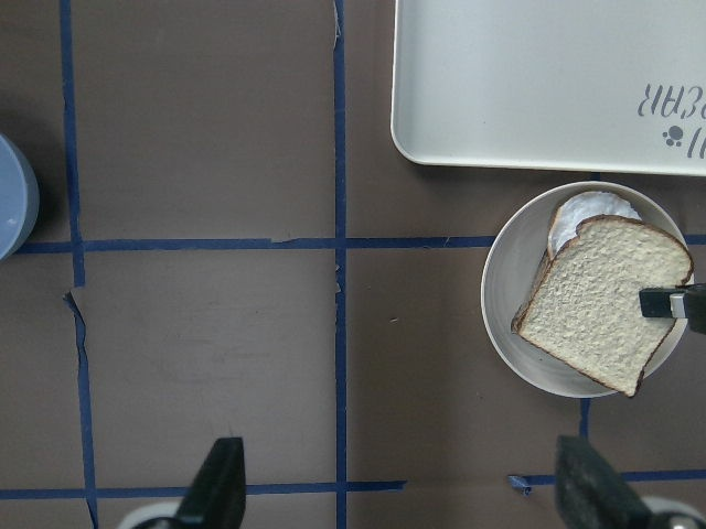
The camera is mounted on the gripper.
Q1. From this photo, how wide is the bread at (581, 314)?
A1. roughly 11.5 cm

